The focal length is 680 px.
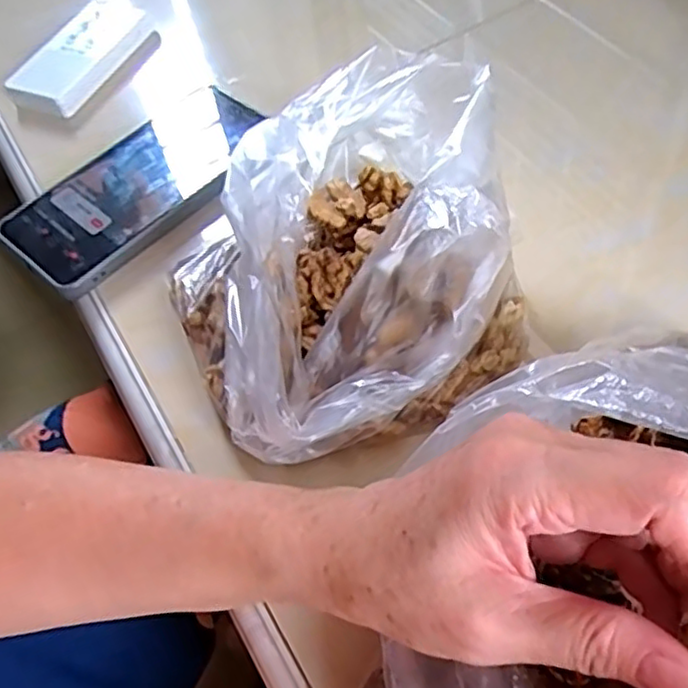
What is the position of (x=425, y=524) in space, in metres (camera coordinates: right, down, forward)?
(0.023, 0.051, 0.187)

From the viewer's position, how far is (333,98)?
12.12 inches

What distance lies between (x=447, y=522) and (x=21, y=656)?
25.5 cm

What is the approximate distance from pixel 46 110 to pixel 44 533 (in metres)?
0.317

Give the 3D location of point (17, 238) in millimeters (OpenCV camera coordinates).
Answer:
(-180, -57, 395)

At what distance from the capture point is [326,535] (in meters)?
0.214

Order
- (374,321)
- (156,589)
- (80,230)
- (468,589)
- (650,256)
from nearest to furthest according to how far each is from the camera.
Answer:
(468,589)
(156,589)
(374,321)
(650,256)
(80,230)

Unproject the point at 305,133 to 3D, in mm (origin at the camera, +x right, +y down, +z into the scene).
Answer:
(-16, -91, 307)

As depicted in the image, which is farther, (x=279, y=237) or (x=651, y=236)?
(x=651, y=236)

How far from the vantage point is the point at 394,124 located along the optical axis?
0.340 meters

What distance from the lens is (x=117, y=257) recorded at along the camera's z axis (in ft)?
1.250

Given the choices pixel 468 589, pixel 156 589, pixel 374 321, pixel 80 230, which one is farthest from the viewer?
pixel 80 230

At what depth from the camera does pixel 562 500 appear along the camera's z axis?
0.550 feet

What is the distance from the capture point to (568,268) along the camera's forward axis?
13.63 inches

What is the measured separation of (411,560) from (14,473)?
7.00 inches

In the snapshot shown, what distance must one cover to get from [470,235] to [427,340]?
52 millimetres

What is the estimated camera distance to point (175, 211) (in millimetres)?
396

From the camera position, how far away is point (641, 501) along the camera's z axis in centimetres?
15.8

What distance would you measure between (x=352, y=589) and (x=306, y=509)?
36 mm

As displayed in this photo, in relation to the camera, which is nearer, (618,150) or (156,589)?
(156,589)

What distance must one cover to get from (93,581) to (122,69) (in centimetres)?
36.6

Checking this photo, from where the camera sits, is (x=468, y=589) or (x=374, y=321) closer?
(x=468, y=589)

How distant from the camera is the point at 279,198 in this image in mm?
297
